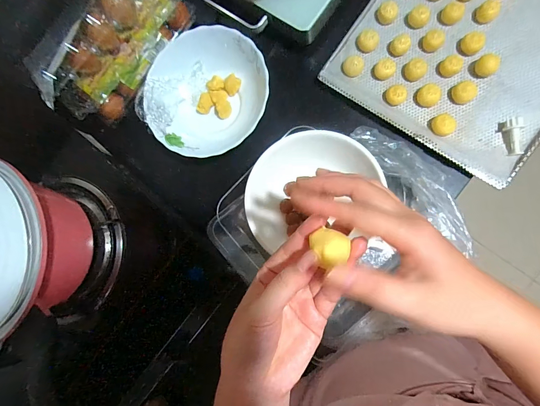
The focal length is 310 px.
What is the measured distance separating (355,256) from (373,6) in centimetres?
43.6

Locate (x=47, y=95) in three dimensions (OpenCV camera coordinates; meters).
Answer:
(-0.312, -0.150, 0.436)

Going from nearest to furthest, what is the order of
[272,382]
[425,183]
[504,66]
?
1. [272,382]
2. [425,183]
3. [504,66]

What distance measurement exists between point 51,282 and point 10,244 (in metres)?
0.06

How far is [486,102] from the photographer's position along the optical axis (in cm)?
44.5

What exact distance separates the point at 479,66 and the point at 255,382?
49.2cm

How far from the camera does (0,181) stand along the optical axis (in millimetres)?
296

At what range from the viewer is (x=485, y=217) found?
4.435ft

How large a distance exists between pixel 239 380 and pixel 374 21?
515 millimetres

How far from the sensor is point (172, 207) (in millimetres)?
560

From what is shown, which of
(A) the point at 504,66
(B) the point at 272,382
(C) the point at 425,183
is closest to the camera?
(B) the point at 272,382

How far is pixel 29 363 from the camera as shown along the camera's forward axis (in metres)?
0.48

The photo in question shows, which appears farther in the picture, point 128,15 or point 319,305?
point 128,15

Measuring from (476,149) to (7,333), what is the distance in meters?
0.60

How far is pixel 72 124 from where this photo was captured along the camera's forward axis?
1.522 ft

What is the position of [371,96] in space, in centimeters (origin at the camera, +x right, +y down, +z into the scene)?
(15.2, -15.9, 46.5)

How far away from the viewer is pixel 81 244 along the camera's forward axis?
0.39 m

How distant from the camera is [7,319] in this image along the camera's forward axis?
0.31m

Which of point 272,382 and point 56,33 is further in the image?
point 56,33

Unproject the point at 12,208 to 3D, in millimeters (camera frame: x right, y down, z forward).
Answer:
(-243, 5, 294)

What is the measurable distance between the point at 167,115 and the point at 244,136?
14.2 cm

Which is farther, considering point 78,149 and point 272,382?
point 78,149

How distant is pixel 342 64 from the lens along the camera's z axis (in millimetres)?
480
